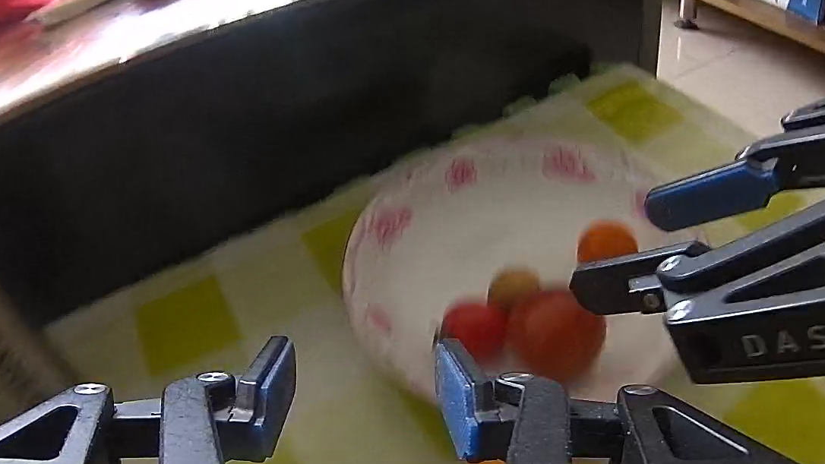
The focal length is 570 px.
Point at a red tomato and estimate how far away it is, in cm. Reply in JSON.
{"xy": [473, 323], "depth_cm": 23.9}
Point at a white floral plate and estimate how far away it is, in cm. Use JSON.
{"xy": [477, 209], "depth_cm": 31.7}
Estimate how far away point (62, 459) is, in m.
0.069
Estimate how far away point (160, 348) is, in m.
0.293
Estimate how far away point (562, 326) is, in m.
0.218
